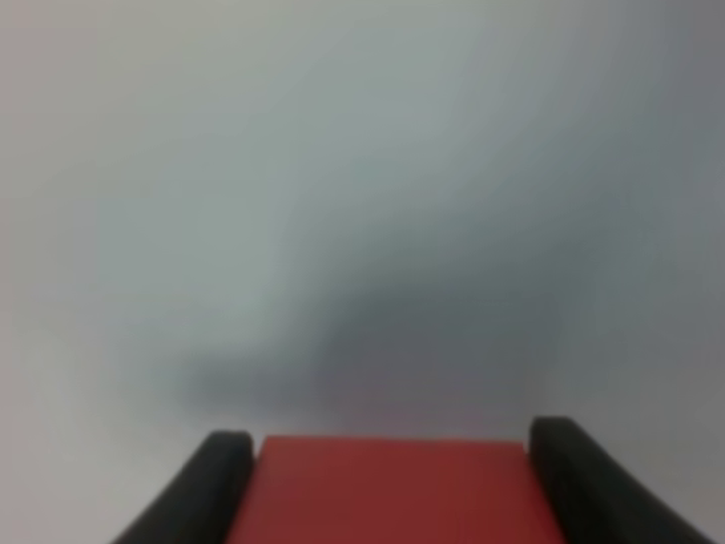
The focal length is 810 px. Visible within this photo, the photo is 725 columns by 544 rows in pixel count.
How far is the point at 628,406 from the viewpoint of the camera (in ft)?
0.489

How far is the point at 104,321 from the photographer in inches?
6.09

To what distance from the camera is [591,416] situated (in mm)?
150

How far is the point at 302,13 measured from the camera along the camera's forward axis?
145 mm

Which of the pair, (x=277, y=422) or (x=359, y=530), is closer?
(x=359, y=530)

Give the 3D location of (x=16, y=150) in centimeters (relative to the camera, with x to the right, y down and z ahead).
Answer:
(-6.5, -2.3, 15.2)

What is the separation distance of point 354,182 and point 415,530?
6.8 cm

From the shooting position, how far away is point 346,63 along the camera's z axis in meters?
0.146

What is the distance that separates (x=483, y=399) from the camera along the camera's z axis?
151mm

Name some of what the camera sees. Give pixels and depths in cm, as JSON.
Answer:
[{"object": "red cube", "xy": [386, 508], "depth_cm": 10.5}]

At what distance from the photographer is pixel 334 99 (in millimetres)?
147

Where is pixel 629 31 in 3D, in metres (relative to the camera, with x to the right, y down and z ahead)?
(0.046, -0.042, 0.142)

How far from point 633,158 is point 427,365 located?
0.171ft

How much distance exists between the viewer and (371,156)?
0.147 m

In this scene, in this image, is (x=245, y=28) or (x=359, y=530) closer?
(x=359, y=530)

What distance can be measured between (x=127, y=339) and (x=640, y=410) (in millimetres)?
96
